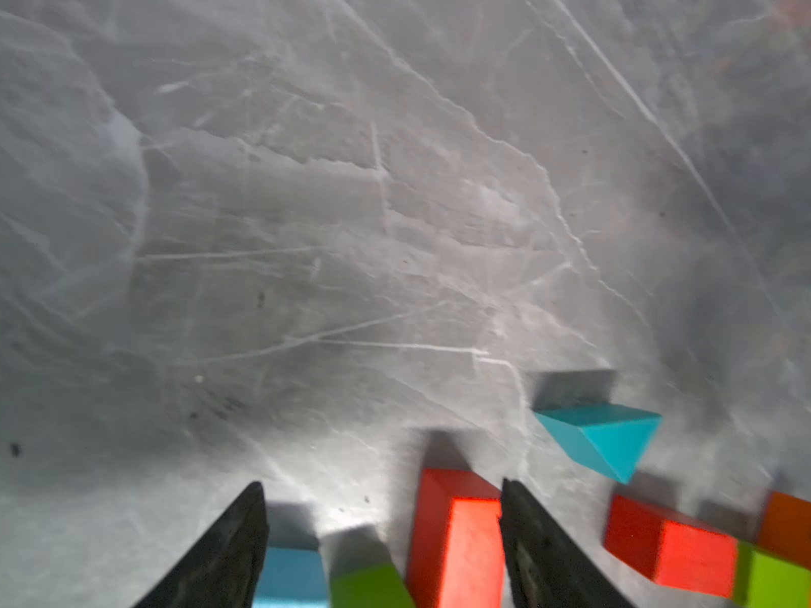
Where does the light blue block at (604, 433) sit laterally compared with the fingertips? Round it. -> right by 0.10 m
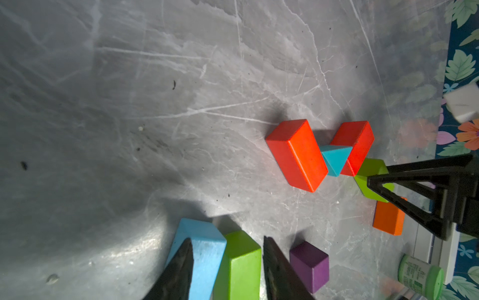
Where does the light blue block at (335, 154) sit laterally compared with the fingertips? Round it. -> right by 0.10 m
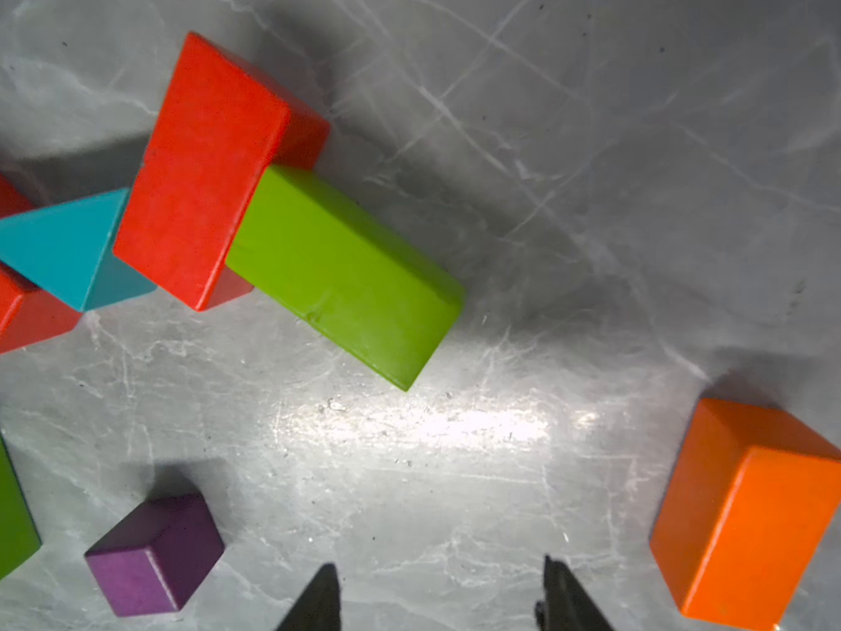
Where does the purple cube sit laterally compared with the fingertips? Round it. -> left by 0.10 m
